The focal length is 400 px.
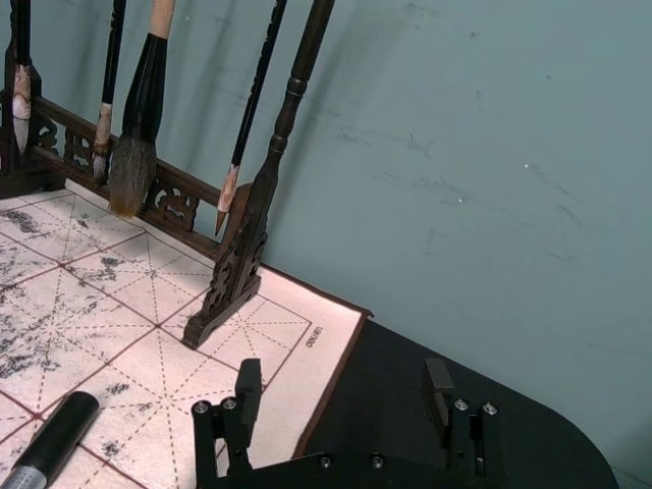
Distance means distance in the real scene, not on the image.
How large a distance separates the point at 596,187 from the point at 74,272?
0.45m

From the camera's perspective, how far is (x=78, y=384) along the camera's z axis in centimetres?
25.2

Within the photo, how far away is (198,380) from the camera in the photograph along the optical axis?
0.28 m

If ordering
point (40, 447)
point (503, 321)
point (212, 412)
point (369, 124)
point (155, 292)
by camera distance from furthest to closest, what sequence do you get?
point (503, 321) → point (369, 124) → point (155, 292) → point (40, 447) → point (212, 412)

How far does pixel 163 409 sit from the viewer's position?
25.7 cm

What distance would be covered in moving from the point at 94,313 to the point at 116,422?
9.7 centimetres

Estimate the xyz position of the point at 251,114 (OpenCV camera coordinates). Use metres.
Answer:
(-0.049, -0.089, 0.272)

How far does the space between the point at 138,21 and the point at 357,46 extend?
9.11 inches

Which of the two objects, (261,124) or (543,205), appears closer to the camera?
(543,205)

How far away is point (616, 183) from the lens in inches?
13.14

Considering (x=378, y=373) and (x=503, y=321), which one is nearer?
(x=378, y=373)

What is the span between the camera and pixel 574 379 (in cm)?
40.1

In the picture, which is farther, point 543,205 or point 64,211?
point 64,211

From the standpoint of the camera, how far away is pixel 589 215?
1.140 feet

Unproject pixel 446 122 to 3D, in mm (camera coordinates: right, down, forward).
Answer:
(110, -109, 356)

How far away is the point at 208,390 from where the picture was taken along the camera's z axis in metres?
0.28

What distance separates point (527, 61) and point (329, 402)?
31.5 centimetres

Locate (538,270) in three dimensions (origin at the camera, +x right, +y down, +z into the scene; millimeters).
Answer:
(202, 24, 376)

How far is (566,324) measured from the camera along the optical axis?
1.262ft

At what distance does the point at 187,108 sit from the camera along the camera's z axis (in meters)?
0.42

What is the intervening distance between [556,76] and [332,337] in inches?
11.51

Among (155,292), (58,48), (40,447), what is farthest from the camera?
(58,48)

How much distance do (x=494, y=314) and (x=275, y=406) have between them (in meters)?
0.24
